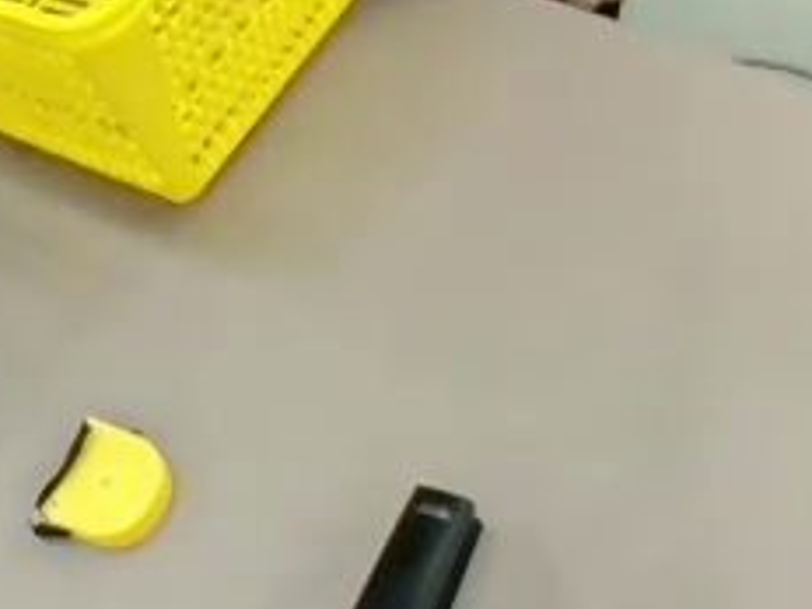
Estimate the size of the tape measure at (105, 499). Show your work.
Actual size: about 6.0 cm
Edge pixels: (90, 544), (128, 431)
Apparent size = sqrt((128 - 90)^2 + (544 - 431)^2) = 119 px
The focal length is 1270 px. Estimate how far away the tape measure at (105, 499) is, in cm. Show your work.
Distance from the camera = focal length * actual size / apparent size = 1270 * 6.0 / 119 = 64.0 cm
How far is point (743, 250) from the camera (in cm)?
62.6
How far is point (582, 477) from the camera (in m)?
0.590
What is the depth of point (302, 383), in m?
0.656
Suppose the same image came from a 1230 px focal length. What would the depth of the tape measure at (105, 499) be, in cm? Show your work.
Distance from the camera = focal length * actual size / apparent size = 1230 * 6.0 / 119 = 62.0 cm
